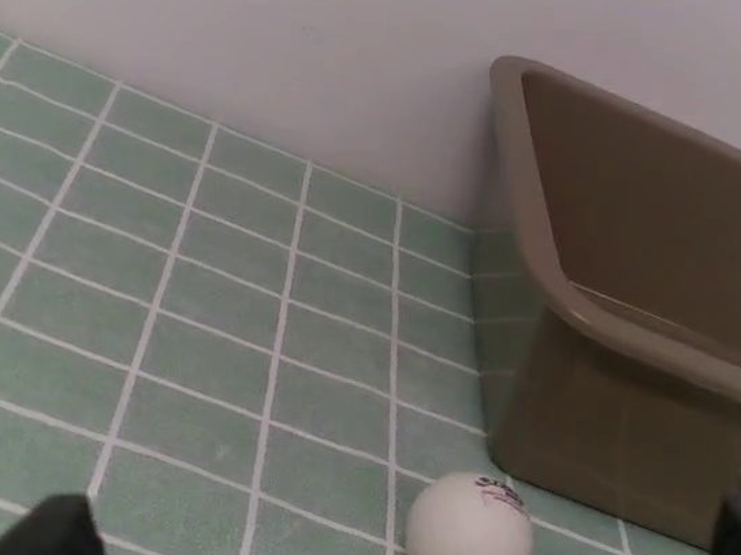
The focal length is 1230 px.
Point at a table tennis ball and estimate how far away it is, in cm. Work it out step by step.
Position in the image: (466, 535)
Edges: (407, 531), (531, 544)
Apparent size = √((531 - 407)² + (544 - 531)²) = 125 px
Actual size ≈ 3.8 cm
Depth = focal length × actual size / apparent size = 1230 × 3.8 / 125 = 37.4 cm
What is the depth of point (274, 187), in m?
0.562
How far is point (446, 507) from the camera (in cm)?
37.8
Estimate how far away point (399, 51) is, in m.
0.580
